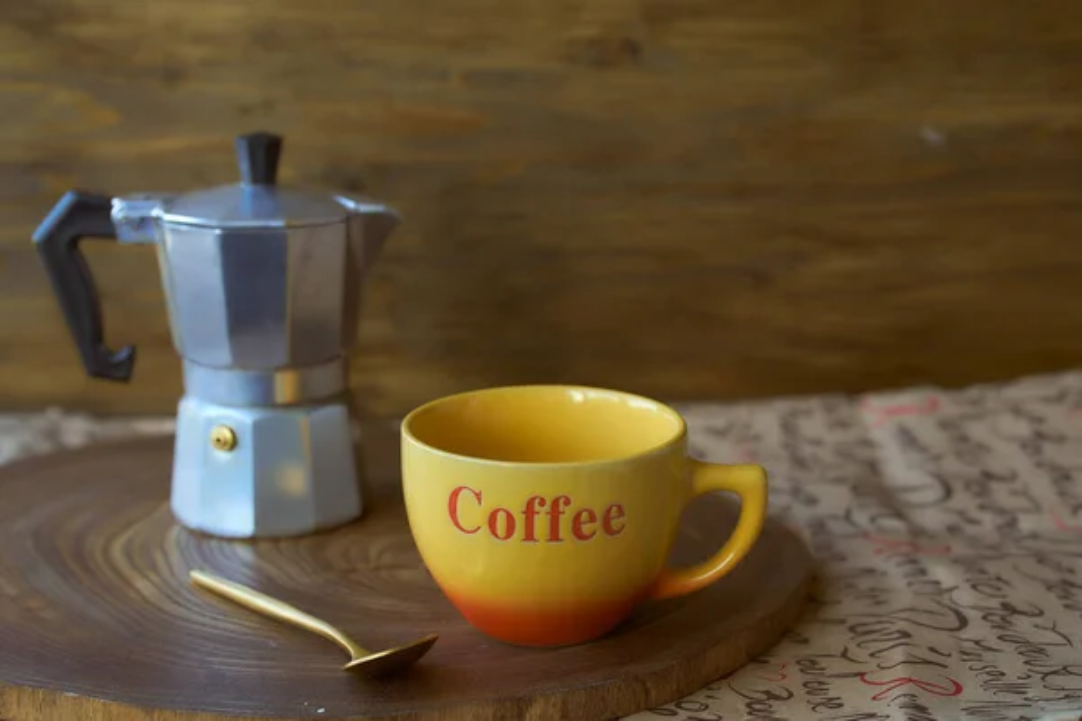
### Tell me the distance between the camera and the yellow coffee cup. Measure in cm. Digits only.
66.3

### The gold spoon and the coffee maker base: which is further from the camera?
coffee maker base

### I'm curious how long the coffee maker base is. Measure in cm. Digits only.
7.4

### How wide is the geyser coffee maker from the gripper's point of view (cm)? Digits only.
14.4

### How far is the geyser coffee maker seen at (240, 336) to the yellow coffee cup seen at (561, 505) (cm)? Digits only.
19.4

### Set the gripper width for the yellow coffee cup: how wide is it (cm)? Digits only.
12.0

